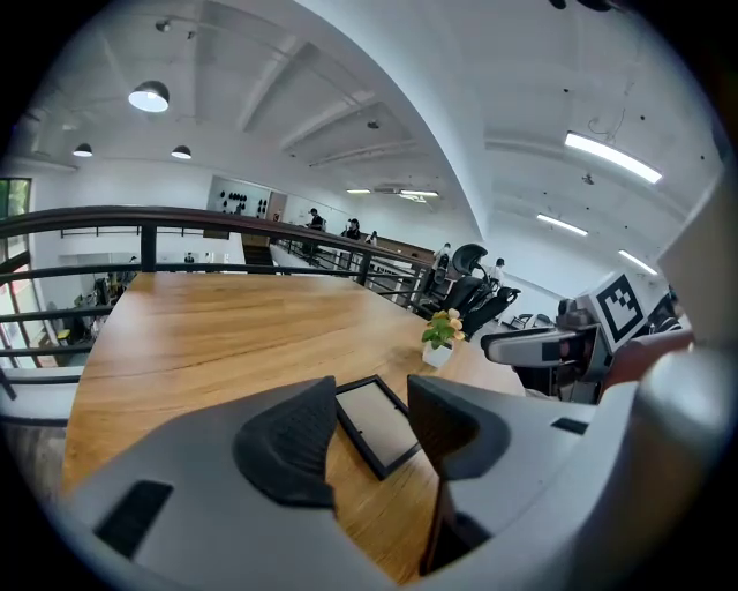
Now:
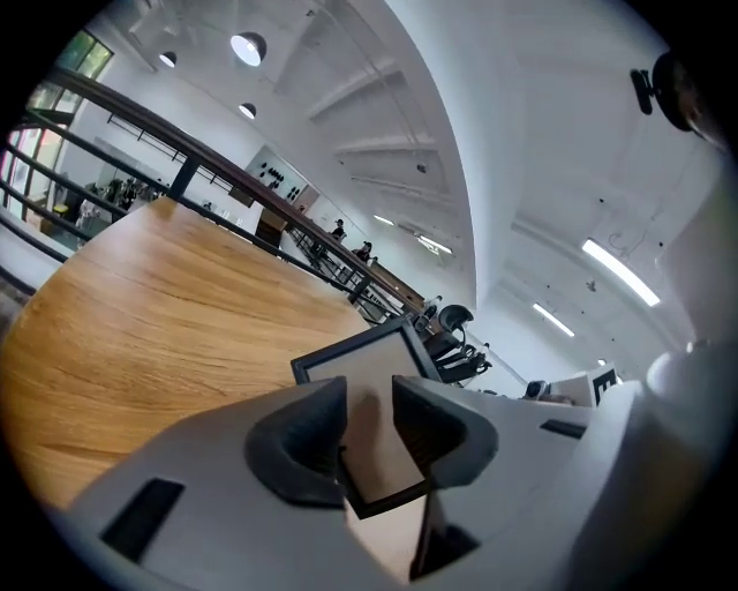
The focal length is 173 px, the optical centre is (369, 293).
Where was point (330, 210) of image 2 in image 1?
[303, 205]
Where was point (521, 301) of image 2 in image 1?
[524, 217]
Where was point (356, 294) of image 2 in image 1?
[363, 274]
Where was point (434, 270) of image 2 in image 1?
[427, 219]
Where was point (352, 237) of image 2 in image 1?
[335, 221]
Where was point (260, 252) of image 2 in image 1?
[254, 278]
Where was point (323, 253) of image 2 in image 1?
[315, 248]
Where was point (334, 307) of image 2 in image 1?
[347, 297]
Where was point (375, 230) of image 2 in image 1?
[355, 204]
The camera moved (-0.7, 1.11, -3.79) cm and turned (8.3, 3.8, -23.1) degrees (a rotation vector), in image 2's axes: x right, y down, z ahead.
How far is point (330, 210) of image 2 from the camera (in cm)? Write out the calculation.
In image 1: (303, 205)
Lens distortion: too large to triangulate
Depth ≈ 556.2 cm
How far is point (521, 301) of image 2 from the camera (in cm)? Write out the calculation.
In image 1: (524, 217)
Lens distortion: too large to triangulate
Depth ≈ 404.1 cm
